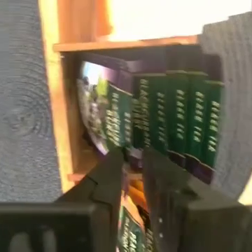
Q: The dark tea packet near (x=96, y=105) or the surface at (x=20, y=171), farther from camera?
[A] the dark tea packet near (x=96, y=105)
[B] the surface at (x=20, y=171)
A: B
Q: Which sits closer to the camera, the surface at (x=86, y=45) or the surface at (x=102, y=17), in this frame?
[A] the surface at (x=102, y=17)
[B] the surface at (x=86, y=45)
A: B
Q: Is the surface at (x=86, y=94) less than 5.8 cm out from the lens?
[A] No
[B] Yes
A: A
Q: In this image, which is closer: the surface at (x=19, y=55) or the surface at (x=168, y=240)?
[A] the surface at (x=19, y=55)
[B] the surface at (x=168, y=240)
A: B
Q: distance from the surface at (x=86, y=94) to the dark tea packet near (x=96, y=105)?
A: 0.9 cm.
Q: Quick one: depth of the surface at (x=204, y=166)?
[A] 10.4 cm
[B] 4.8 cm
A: A
